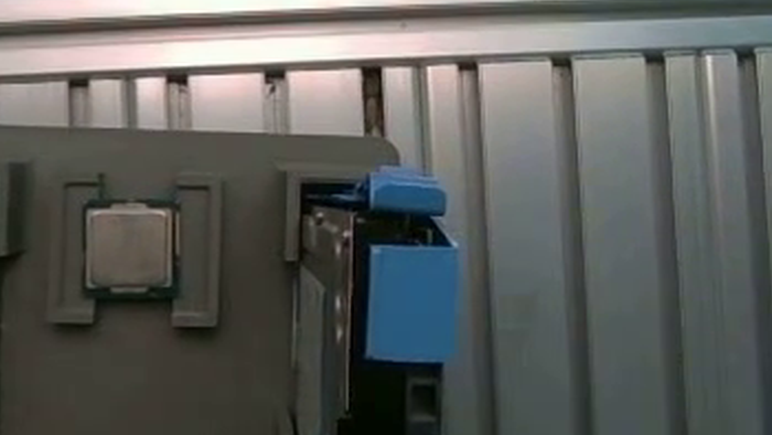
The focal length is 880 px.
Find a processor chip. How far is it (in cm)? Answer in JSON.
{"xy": [129, 248], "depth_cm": 33.3}
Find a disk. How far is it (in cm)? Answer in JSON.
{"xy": [391, 338], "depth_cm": 19.6}
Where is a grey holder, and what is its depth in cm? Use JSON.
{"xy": [135, 414], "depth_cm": 34.1}
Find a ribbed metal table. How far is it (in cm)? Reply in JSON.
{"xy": [684, 272], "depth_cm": 36.1}
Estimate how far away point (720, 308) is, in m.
0.361
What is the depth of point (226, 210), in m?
0.345
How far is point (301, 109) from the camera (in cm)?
35.8
